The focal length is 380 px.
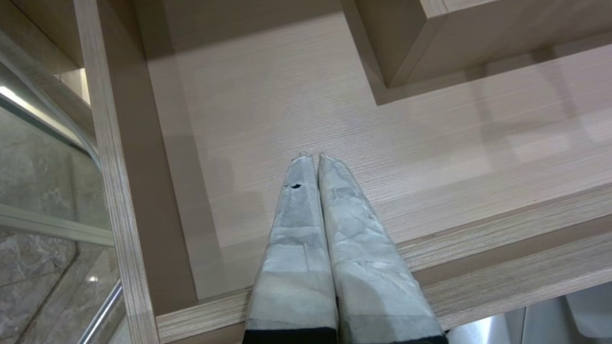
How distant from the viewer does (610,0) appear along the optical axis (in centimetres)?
37.3

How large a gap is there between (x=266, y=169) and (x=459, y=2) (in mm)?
226

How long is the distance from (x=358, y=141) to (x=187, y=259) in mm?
212

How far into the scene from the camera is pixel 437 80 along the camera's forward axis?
0.423 metres

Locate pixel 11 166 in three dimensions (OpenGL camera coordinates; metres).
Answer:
(-0.283, 0.005, -0.335)

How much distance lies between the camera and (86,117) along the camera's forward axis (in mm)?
473

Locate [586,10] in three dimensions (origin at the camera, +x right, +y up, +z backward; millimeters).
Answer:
(269, 155, -377)

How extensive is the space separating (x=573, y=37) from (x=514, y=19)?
132 mm

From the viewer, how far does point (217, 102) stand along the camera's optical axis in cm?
40.1

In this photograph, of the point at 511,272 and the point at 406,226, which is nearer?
the point at 511,272

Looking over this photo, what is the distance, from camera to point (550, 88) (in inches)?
16.87

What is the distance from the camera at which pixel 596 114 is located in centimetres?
42.4

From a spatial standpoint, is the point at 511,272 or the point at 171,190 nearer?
the point at 511,272

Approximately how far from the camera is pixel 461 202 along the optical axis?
15.29 inches

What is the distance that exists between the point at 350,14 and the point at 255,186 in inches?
9.09

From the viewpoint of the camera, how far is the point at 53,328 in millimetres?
531

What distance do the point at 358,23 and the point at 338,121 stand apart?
12.3cm

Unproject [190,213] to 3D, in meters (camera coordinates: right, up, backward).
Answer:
(-0.118, -0.043, -0.366)

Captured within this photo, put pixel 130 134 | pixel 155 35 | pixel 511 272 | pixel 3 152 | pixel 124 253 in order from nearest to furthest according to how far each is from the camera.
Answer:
pixel 511 272 → pixel 124 253 → pixel 130 134 → pixel 3 152 → pixel 155 35

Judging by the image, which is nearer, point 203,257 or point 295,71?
point 203,257

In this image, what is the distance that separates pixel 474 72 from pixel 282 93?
0.217 meters

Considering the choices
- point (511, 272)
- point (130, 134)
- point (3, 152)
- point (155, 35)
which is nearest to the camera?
point (511, 272)

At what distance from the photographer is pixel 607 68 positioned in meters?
0.439
